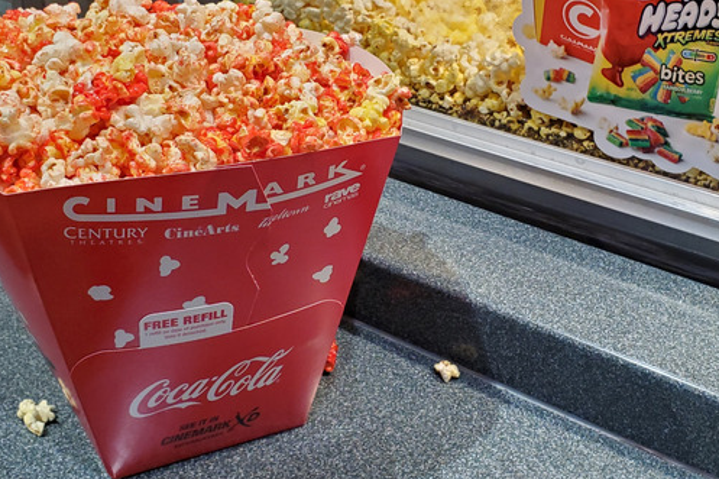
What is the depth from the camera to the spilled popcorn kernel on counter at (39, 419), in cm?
94.8
